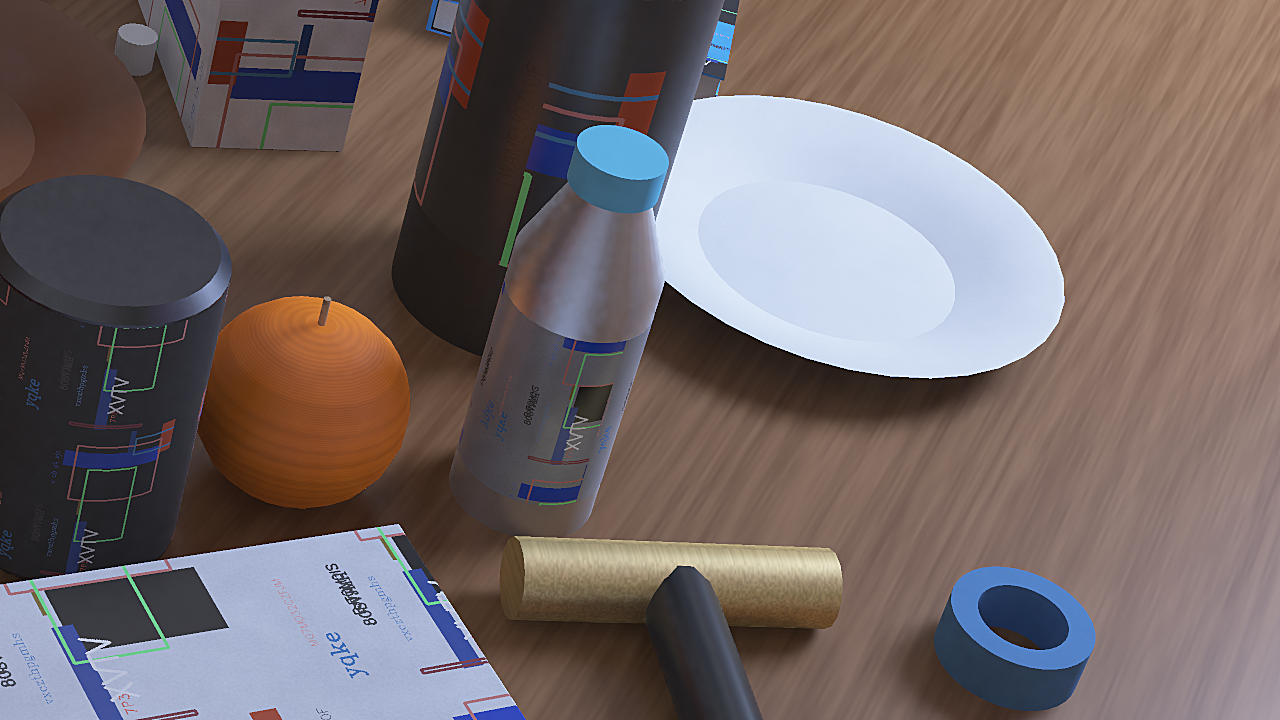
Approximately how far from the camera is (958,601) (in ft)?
3.498

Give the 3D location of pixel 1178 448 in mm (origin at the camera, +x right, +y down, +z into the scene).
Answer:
(204, 34, 1207)

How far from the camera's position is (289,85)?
119.5 centimetres

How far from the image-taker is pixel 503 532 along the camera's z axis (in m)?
1.064

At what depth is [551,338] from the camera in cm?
101.8

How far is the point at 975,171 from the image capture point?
1296 millimetres

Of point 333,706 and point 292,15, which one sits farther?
point 292,15

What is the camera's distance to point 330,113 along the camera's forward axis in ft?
3.966

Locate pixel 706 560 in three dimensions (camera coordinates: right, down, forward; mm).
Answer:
(22, 65, 1037)

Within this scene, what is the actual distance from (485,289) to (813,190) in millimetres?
204

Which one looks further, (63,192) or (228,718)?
(63,192)

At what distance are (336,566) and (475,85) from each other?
0.715 feet

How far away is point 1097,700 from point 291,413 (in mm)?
290

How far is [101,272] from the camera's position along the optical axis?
93.7cm

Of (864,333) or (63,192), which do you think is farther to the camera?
(864,333)

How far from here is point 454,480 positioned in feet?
3.518

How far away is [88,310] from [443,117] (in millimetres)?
221
